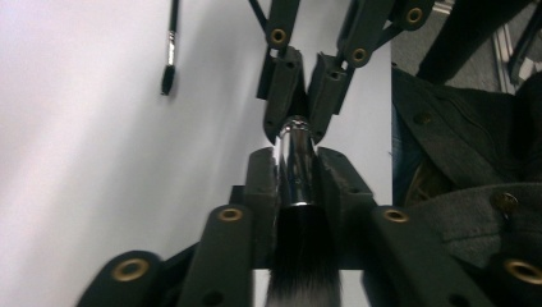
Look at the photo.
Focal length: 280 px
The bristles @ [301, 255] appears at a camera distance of 7.0 centimetres.
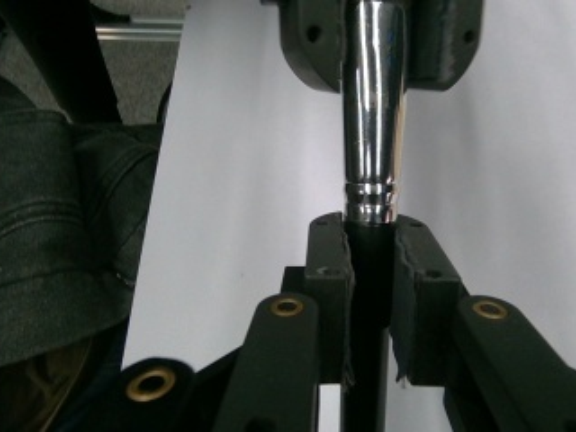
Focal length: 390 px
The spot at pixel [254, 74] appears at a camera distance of 21.9 centimetres.
